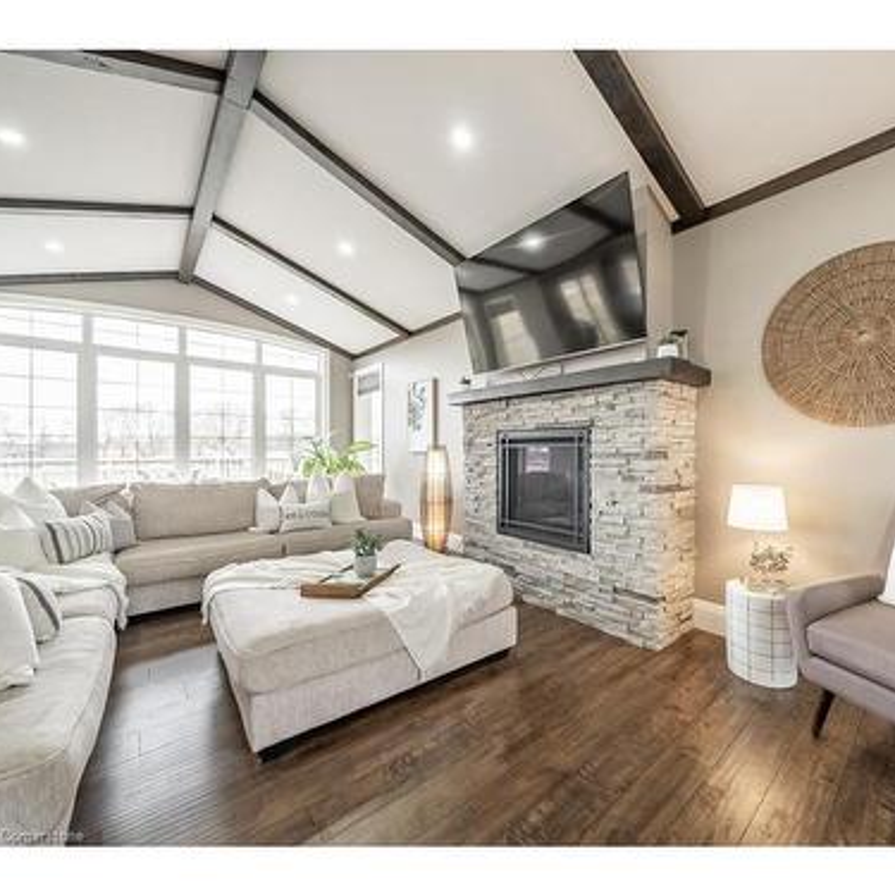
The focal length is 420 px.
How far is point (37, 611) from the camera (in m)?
1.567
